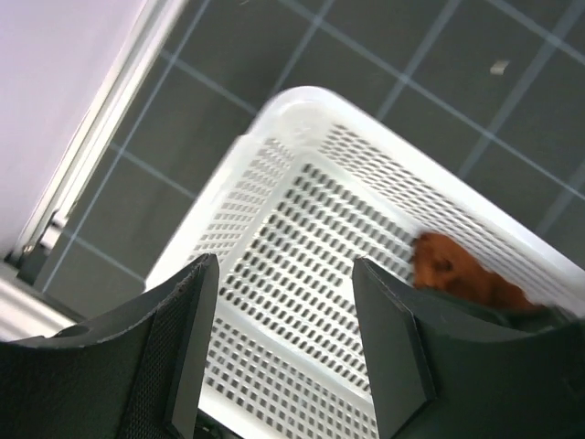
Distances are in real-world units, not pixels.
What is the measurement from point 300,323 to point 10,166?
1.118 feet

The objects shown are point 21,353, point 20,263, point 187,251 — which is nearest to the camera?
point 21,353

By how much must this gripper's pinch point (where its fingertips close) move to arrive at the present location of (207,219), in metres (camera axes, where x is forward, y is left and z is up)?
(0.128, 0.062, 0.020)

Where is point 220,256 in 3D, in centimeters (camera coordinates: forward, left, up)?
(35.9, 7.3, -3.5)

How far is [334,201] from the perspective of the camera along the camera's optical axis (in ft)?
1.22

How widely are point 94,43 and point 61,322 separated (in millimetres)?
299

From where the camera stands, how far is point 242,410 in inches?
11.85

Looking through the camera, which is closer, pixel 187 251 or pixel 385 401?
pixel 385 401

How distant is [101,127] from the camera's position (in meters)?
0.37

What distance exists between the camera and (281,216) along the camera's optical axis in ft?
1.22

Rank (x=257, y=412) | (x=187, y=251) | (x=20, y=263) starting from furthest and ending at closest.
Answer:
(x=20, y=263), (x=257, y=412), (x=187, y=251)

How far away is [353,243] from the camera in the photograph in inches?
14.75

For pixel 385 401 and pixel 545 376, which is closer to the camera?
pixel 545 376

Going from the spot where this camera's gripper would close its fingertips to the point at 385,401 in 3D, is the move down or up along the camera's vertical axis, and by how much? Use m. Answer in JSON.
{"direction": "down", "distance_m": 0.034}

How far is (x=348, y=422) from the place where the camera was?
1.195ft

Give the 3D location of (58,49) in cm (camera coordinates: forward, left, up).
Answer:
(33.2, 21.9, 16.1)

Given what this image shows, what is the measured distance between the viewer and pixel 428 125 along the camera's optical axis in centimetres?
36.3

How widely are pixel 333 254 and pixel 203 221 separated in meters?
0.15

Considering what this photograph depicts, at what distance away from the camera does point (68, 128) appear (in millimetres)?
387

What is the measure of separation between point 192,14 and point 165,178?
0.17 m

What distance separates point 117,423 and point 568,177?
442 millimetres

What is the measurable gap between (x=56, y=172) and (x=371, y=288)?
41.5 cm

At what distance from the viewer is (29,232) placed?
0.41 m

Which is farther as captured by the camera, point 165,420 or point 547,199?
point 547,199

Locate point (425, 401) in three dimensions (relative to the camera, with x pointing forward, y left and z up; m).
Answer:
(0.074, -0.027, -0.037)

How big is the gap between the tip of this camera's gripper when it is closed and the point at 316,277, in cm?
23.4

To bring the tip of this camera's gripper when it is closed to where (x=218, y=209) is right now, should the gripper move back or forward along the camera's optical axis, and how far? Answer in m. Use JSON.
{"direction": "forward", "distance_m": 0.131}
